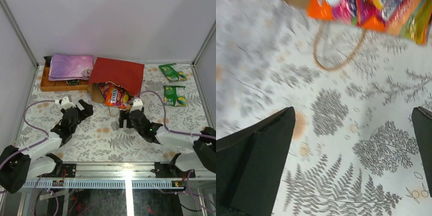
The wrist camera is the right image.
left or right from the jaws to the thin loop handle at (x=337, y=52): left
the thin loop handle at (x=337, y=52) forward distance from tips along the approach axis (centimeters): 14.9
